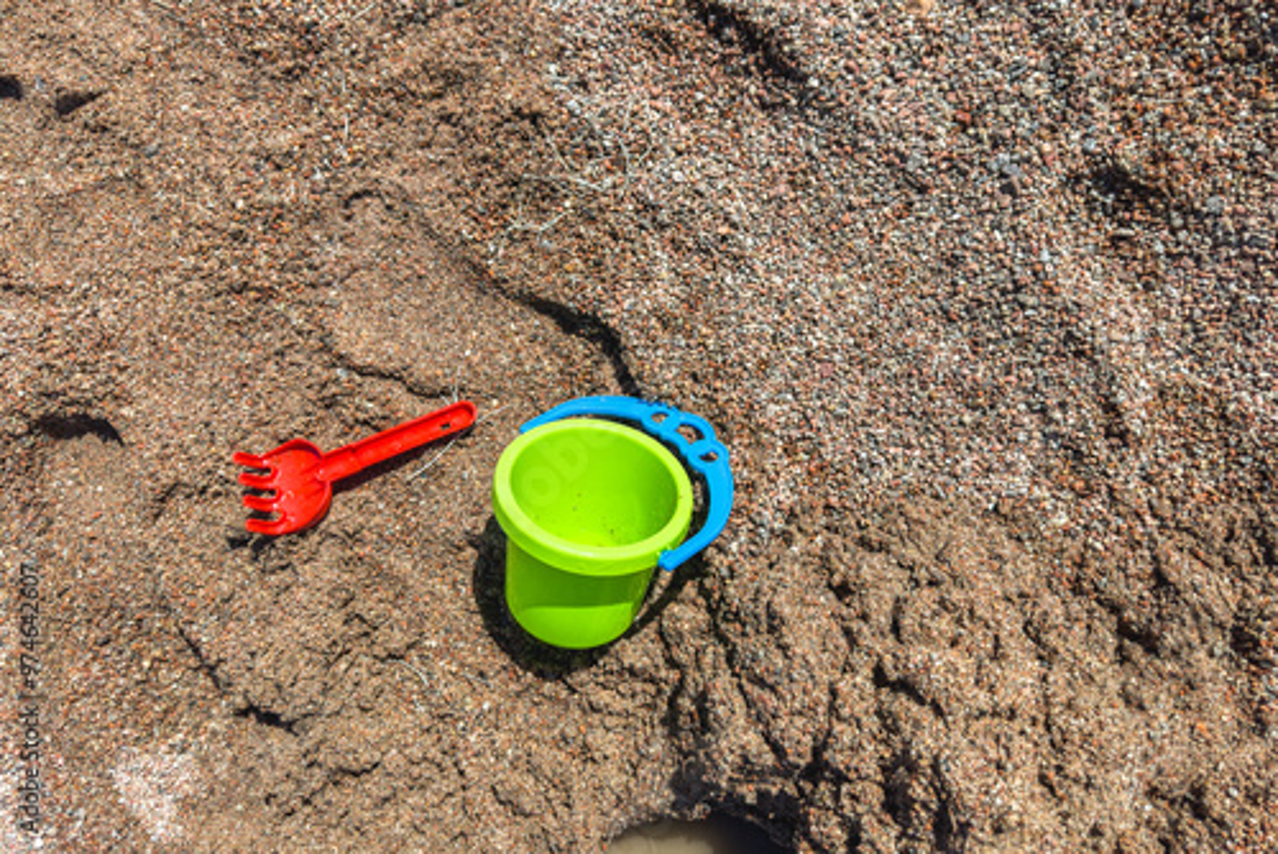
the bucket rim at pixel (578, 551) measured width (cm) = 13.4
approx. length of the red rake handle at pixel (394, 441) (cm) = 13.6
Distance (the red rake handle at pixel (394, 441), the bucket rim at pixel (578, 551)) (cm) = 20.4
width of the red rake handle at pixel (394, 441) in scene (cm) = 2.1
